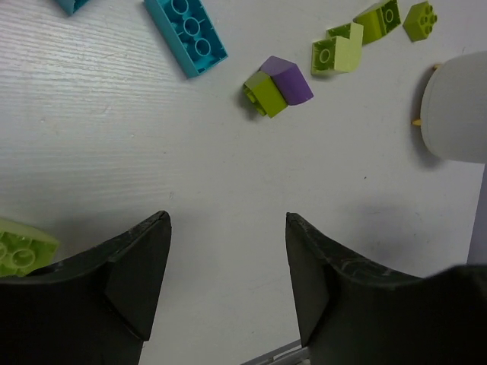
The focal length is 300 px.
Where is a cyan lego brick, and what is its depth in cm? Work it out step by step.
Position in the image: (181, 20)
Edge pixels: (166, 40), (208, 17)
Size in pixels = sqrt((208 - 166)^2 + (40 - 17)^2) = 48 px
True size: about 3.6 cm
Distance from the camera = focal length * true size / size in pixels = 300 * 3.6 / 48 = 22.5 cm
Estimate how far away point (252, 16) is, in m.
0.268
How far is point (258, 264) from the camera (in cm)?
32.3
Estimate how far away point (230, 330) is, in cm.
31.9
